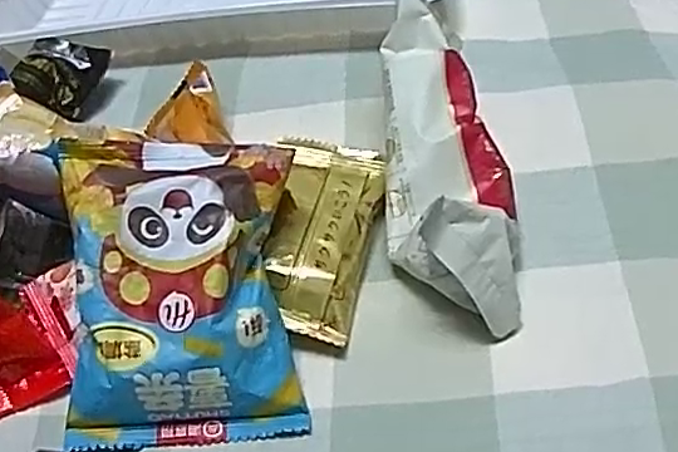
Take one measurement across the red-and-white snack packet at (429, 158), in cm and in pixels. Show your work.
Physical size ~ 4.3 cm
Opposite edges: (387, 160), (502, 156)
Size in pixels = sqrt((502 - 387)**2 + (160 - 156)**2) = 115 px
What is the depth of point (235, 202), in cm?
24.3
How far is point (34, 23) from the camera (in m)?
0.422
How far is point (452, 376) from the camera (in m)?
0.240
